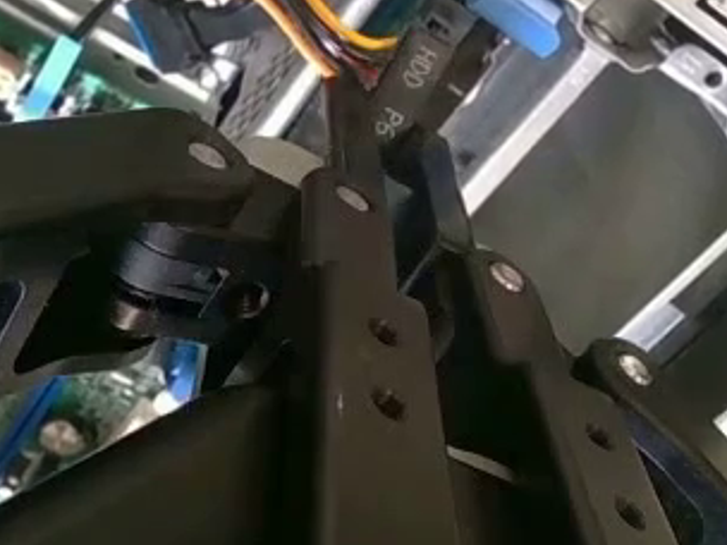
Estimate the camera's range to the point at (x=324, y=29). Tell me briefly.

17.2 cm.

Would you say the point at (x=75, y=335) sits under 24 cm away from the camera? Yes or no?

Yes

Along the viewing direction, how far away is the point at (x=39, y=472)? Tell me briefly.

Around 42.9 cm.

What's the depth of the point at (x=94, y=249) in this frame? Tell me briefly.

Estimated at 9.9 cm.

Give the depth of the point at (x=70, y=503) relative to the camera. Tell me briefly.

The depth is 6.9 cm.

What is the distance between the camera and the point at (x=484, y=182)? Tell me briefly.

Looks like 18.5 cm.

